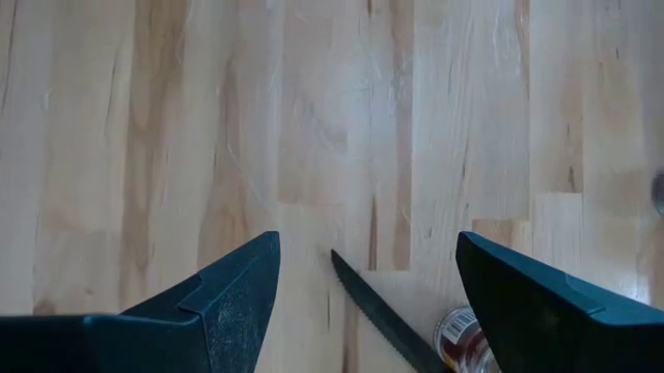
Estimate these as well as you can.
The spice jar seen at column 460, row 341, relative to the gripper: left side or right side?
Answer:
Right.
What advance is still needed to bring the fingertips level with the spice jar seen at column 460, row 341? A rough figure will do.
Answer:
Approximately 0.05 meters.
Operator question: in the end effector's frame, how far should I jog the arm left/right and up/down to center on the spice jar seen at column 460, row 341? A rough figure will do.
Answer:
Right by 0.06 meters, down by 0.10 meters.
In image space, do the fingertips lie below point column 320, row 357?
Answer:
No.
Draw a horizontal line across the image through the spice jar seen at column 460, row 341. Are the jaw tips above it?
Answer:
Yes.
